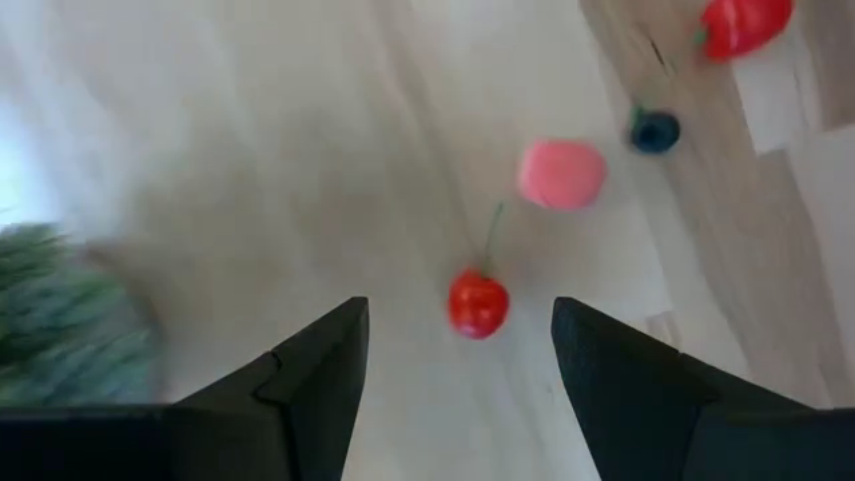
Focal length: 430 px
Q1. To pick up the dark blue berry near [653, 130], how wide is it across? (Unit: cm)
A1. 1.6 centimeters.

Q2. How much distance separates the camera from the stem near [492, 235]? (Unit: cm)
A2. 17.0 centimeters.

